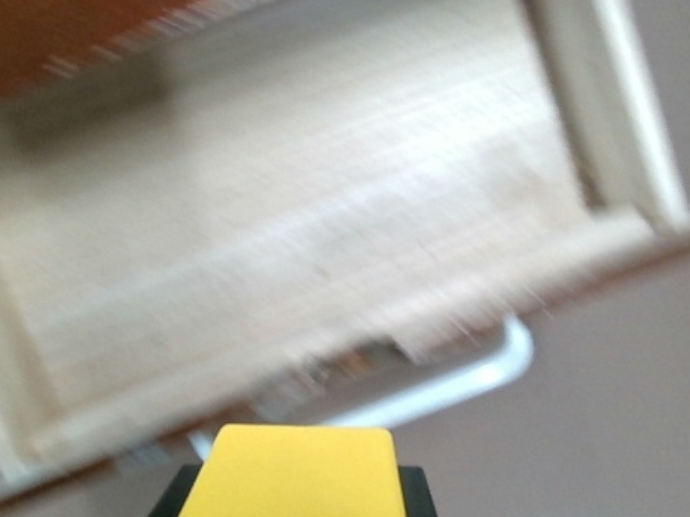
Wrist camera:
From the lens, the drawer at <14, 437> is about 25.3 centimeters away.
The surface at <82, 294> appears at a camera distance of 28.4 centimeters.
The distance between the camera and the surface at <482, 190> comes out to 29.4 centimeters.
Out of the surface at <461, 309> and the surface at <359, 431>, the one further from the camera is the surface at <461, 309>.
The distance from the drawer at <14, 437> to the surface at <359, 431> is 18.1 centimeters.
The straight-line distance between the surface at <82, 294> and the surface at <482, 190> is 20.7 centimeters.
